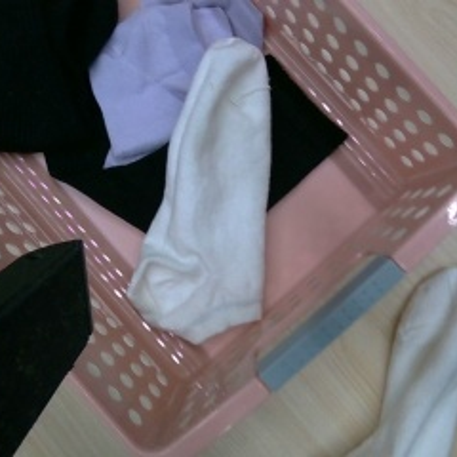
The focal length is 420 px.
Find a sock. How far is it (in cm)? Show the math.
Pixel: (198, 278)
Endpoints: (184, 336), (264, 57)
Size in the image = sqrt((264 - 184)^2 + (336 - 57)^2) = 290 px
True size: about 16.9 cm
Distance = focal length * true size / size in the image = 420 * 16.9 / 290 = 24.5 cm
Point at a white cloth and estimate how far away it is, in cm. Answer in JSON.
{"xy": [438, 332], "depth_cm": 25.1}
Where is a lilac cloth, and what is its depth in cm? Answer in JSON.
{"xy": [147, 61], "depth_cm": 25.0}
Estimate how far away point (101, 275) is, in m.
0.261
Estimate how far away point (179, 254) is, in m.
0.238
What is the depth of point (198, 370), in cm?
25.4
